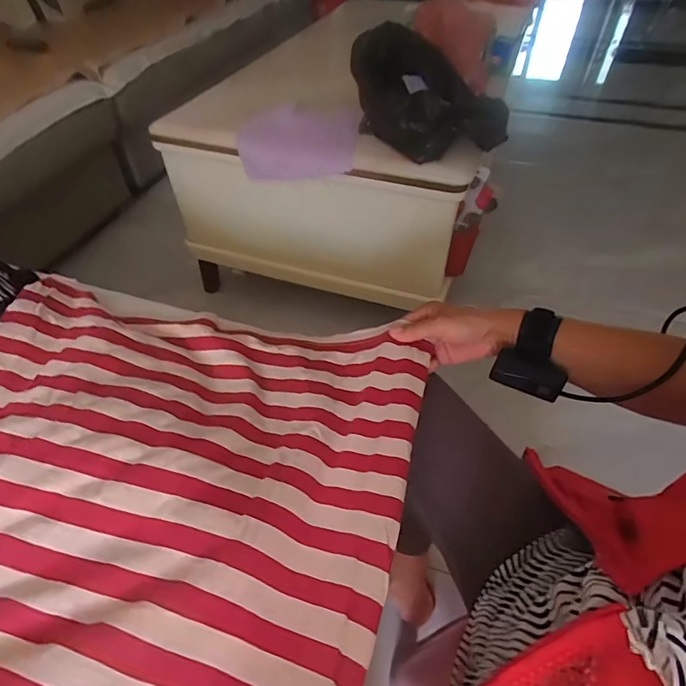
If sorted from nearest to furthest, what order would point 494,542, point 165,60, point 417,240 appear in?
point 494,542 → point 417,240 → point 165,60

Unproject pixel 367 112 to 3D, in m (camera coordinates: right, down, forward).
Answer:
(0.047, -0.441, 0.868)

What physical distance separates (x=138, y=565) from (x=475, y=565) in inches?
14.64

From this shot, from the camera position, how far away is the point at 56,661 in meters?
0.320

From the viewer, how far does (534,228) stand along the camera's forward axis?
59.77 inches

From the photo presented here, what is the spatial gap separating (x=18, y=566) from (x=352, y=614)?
0.276 metres

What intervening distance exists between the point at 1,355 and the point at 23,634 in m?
0.296

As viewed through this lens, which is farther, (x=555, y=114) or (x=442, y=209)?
(x=555, y=114)

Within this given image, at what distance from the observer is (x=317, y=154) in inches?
35.43

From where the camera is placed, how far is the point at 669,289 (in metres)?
1.439

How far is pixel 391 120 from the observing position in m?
0.853

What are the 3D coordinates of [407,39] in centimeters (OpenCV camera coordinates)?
(12.6, -59.0, 88.3)

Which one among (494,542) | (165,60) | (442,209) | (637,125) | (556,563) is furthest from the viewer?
(637,125)

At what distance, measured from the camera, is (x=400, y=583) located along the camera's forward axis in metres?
0.740

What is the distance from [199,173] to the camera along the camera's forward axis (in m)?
0.972

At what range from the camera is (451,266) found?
1.042 meters

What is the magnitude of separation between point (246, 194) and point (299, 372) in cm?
59.4

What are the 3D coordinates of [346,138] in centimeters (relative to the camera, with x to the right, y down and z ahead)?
(0.8, -41.0, 91.0)

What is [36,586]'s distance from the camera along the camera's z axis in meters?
0.362

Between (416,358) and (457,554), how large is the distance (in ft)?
0.798

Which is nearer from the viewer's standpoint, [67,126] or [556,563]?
[556,563]

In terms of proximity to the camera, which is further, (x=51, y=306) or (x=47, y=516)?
(x=51, y=306)

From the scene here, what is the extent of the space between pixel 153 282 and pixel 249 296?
39.9cm
